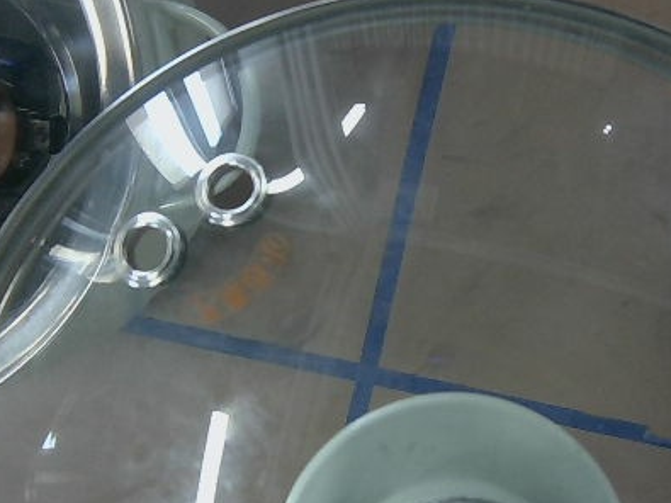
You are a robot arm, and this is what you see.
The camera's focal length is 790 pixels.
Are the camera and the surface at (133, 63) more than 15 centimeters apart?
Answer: yes
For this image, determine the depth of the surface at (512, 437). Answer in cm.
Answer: 15.3 centimeters
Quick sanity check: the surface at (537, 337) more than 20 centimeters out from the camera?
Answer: yes
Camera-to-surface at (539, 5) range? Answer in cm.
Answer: 20.5 centimeters
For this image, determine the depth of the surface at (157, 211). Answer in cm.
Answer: 23.2 centimeters
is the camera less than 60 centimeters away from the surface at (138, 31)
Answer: yes
